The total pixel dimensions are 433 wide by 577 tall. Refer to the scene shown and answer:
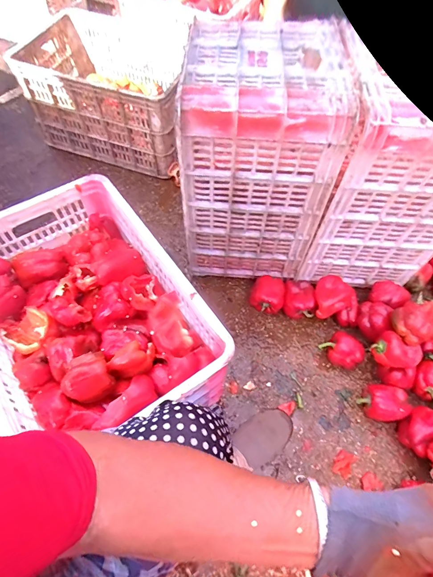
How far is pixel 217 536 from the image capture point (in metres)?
0.245

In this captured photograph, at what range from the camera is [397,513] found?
0.790 feet

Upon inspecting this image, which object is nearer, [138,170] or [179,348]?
[179,348]

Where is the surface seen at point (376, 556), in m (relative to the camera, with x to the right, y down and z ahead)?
(0.110, 0.185, 0.233)

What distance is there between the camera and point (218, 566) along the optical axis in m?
0.645

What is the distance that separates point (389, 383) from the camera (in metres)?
0.780

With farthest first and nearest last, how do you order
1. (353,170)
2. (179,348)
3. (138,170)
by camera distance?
(138,170)
(353,170)
(179,348)

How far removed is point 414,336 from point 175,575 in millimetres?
673

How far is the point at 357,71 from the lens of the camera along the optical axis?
583 millimetres

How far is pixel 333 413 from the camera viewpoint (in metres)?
0.790

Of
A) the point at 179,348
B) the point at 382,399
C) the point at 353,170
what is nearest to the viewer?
the point at 179,348

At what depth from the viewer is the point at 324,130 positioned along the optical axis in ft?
1.821

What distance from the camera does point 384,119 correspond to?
1.738ft

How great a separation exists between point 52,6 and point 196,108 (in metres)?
1.364

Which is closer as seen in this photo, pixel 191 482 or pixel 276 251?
pixel 191 482

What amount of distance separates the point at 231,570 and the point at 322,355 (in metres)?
0.489

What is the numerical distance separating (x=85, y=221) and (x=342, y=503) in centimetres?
78.1

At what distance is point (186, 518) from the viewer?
243 mm

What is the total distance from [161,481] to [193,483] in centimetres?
2.4

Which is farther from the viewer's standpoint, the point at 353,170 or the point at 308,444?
the point at 308,444

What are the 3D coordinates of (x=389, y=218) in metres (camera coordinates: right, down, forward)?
(0.359, -0.145, 0.705)

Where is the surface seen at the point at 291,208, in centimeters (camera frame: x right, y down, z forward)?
(15.7, -16.8, 70.7)

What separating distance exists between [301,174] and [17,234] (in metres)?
0.613
